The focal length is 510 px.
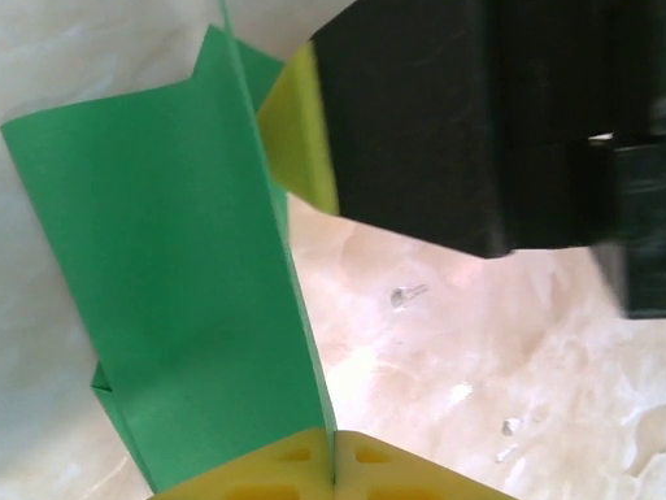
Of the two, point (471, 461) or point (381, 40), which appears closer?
point (381, 40)

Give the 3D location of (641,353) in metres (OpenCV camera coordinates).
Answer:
(0.142, 0.048, 0.232)

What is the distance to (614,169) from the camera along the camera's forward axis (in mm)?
67

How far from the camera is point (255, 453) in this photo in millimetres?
78

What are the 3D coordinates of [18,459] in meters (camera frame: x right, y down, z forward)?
(-0.070, 0.046, 0.110)

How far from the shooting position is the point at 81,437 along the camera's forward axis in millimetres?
116

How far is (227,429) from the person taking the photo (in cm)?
13.2

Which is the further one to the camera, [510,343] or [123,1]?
[510,343]

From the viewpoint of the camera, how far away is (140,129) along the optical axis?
0.122 m

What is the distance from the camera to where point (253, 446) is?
135mm

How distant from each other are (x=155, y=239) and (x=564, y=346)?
163 millimetres

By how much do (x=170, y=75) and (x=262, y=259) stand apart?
0.051m

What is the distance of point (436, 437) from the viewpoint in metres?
0.170

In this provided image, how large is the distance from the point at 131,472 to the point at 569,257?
0.174m

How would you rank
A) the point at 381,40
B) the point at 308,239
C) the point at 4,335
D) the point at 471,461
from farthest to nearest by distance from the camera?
the point at 471,461, the point at 308,239, the point at 4,335, the point at 381,40

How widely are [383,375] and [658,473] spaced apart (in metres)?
0.177

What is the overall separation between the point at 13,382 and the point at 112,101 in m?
0.067

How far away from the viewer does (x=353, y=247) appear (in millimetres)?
154

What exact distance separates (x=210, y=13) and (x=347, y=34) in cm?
5.9

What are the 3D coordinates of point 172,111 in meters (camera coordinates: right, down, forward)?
(-0.039, -0.034, 0.125)

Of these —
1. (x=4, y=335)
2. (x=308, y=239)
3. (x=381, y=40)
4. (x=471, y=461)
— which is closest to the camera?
(x=381, y=40)

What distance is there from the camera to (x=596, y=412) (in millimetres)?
215

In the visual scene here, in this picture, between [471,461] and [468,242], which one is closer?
[468,242]
